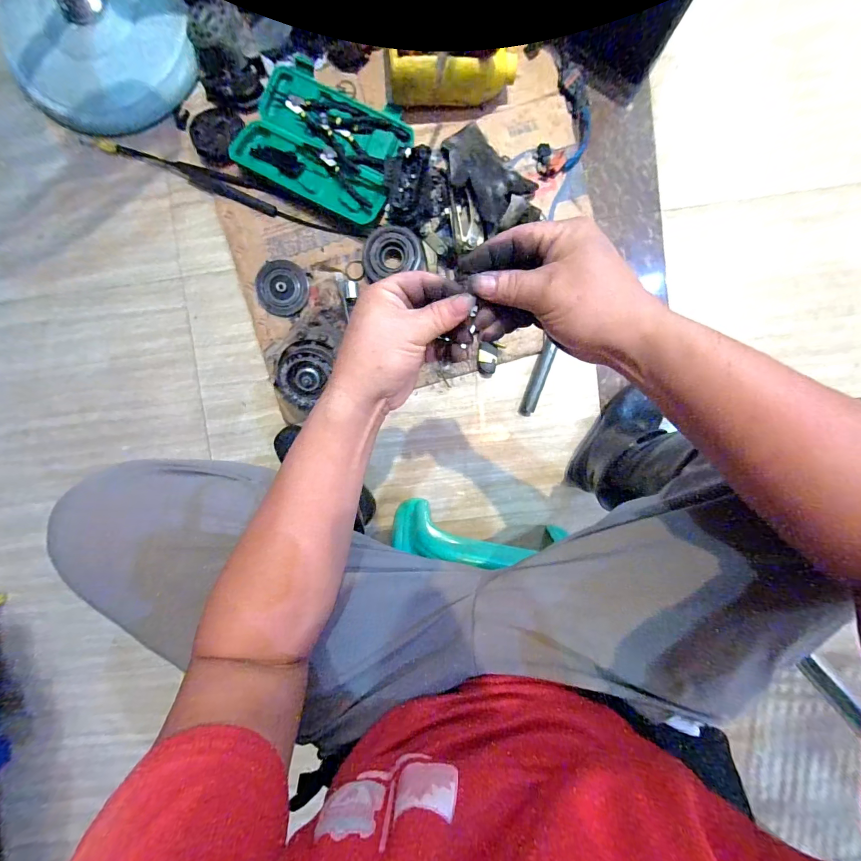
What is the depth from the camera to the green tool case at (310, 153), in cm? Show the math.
Opposite edges: (238, 133), (382, 215)
True size across the view ≈ 31.4 cm
Size in pixels = √((382 - 238)² + (215 - 133)²) = 166 px
Focal length ≈ 370 px
Depth = focal length × true size / size in pixels = 370 × 31.4 / 166 = 70.0 cm
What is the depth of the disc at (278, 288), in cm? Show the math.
Opposite edges: (281, 259), (281, 318)
True size across the view ≈ 11.6 cm
Size in pixels = 318 - 259 = 59 px
Depth = focal length × true size / size in pixels = 370 × 11.6 / 59 = 72.7 cm
